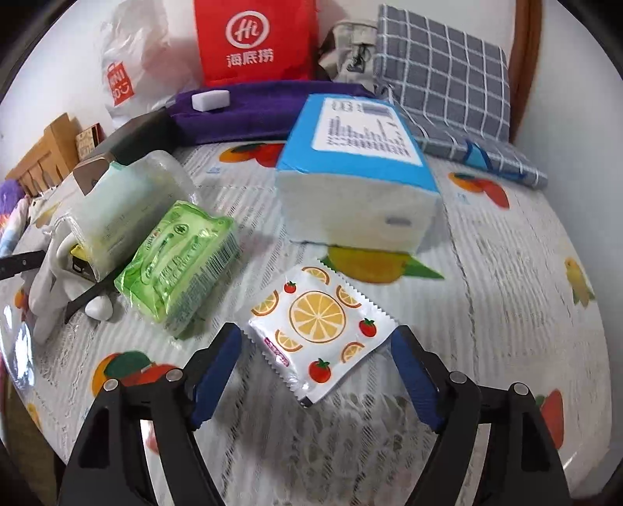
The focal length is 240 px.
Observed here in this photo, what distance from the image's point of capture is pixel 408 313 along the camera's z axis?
12.7 cm

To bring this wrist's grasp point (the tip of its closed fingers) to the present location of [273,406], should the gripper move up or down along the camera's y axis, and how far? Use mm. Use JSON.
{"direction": "down", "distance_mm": 31}

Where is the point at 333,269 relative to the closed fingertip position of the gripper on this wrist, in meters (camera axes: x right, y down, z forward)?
(0.009, -0.034, 0.013)

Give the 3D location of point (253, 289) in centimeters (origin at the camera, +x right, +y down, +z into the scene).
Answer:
(-3.6, 1.4, 13.5)

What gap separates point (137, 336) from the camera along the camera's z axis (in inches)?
4.42

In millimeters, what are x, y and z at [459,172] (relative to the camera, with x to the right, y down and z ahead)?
(163, -106, 225)

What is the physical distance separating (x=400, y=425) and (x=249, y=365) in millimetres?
81

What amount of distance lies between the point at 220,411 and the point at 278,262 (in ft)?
0.305

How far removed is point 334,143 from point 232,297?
0.107 meters

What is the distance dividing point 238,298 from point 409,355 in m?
0.095

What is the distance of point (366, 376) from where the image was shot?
107 mm

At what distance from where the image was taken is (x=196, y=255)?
0.116 m

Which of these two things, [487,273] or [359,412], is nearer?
[359,412]

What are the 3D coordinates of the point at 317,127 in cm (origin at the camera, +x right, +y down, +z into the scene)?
(0.1, -9.1, 14.1)

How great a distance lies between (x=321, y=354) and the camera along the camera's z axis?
0.110 metres

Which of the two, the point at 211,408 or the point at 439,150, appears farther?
the point at 439,150

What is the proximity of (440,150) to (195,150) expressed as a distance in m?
0.296

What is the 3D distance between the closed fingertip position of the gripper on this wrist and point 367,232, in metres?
0.065

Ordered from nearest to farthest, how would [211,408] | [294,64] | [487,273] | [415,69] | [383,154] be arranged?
[211,408], [383,154], [487,273], [415,69], [294,64]

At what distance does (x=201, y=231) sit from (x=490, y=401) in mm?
156

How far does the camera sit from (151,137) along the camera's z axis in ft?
0.638

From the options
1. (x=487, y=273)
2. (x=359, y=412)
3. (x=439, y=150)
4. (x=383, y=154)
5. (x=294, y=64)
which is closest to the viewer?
(x=359, y=412)

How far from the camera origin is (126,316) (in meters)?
0.119

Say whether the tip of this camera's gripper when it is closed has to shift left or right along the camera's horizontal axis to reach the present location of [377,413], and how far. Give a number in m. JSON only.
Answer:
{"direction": "right", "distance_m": 0.028}

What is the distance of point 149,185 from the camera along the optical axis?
0.142 meters

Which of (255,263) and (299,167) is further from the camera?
(255,263)

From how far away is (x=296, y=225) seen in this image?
14.3 centimetres
